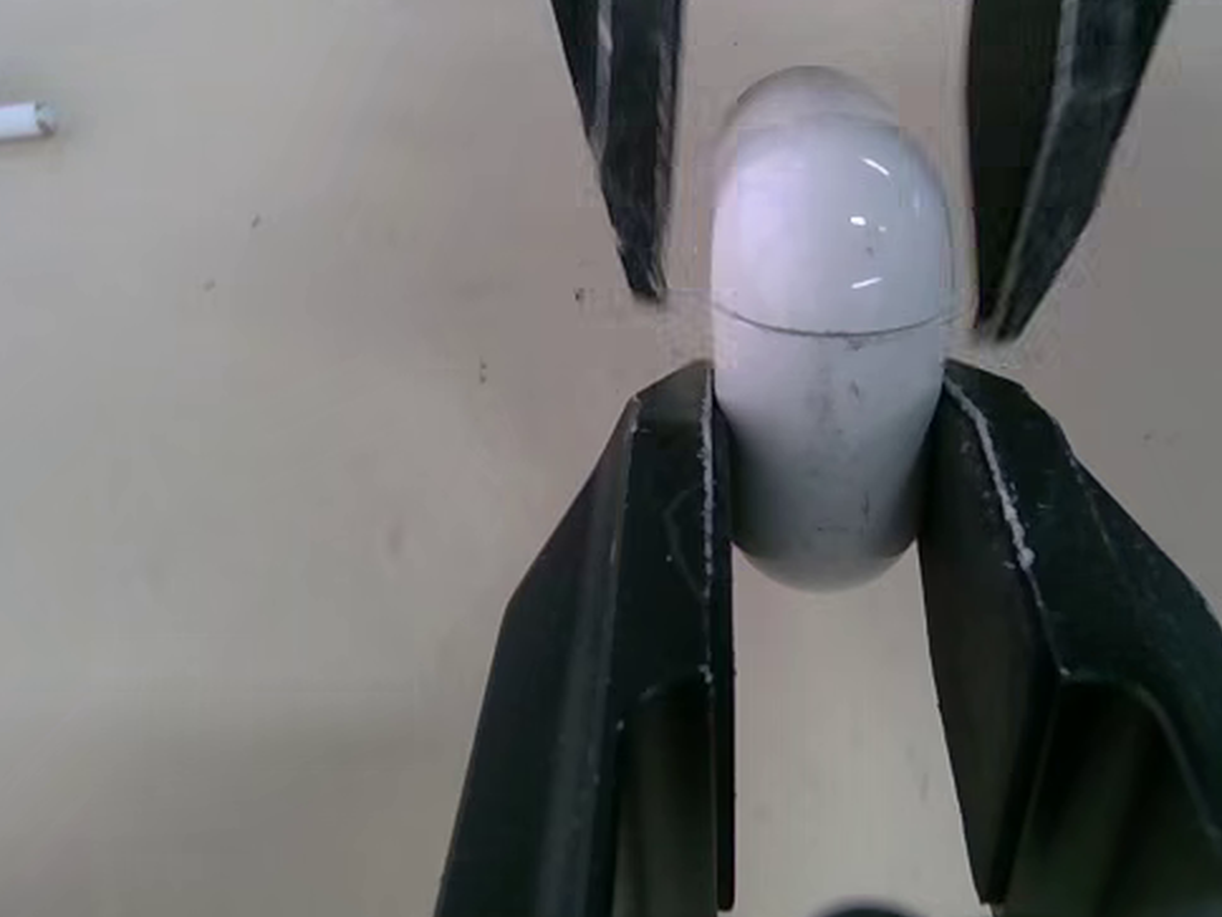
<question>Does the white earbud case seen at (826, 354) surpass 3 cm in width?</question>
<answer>no</answer>
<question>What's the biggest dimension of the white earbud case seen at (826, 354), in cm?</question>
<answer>roughly 4.4 cm</answer>
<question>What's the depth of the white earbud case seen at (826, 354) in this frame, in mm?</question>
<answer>roughly 74 mm</answer>
